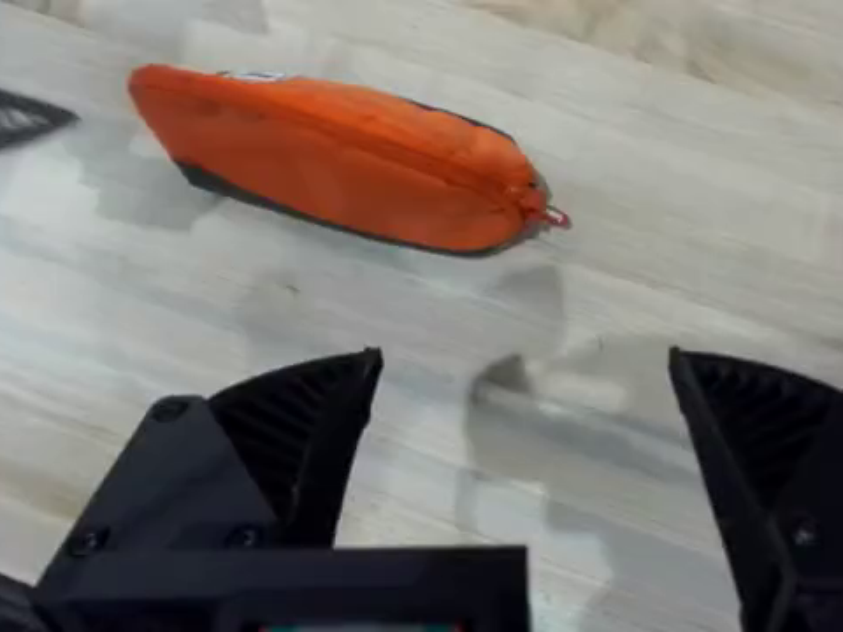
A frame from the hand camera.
Width of the bag seen at (325, 150) please. Use metres.

0.079

how long is the bag seen at (325, 150) actually, not in the image
Use metres.

0.257

